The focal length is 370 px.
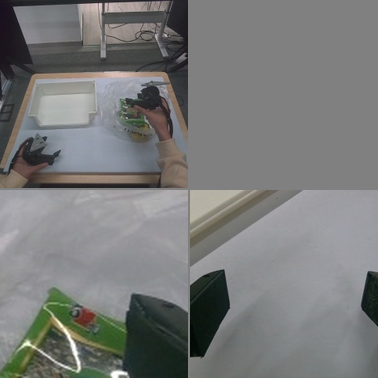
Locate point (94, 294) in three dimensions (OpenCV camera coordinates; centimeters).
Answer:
(-0.1, 0.8, 26.6)

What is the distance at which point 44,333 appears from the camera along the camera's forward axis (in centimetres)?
21.7

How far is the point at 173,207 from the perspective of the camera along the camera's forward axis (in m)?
0.214

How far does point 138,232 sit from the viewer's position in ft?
0.731

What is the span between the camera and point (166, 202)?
0.215m

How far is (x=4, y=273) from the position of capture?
245 millimetres

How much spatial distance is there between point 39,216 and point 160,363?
18.1 centimetres

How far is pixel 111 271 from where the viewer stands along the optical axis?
0.271 metres

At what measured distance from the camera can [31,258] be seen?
259 millimetres

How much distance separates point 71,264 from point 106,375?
97mm

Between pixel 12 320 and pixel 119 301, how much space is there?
2.93 inches

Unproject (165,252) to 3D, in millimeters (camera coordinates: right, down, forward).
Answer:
(39, -18, 230)

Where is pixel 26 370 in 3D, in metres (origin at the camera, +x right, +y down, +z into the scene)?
(-0.038, 0.049, 0.205)

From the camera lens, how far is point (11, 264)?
24.7cm

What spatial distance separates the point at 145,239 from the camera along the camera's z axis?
22.5 centimetres

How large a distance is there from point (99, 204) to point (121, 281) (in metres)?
0.065

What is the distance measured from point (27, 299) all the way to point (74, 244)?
0.174 feet
